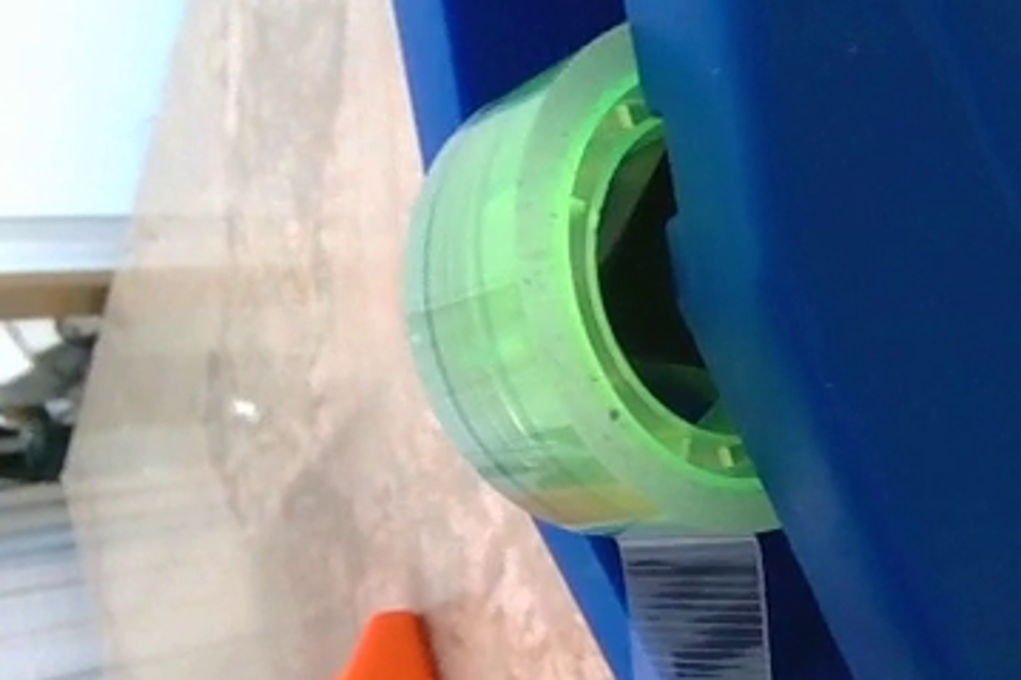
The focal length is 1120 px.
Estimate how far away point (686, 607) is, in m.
0.103
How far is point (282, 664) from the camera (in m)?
0.432
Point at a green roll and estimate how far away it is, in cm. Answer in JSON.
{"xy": [558, 362], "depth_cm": 8.3}
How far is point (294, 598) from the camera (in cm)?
40.7
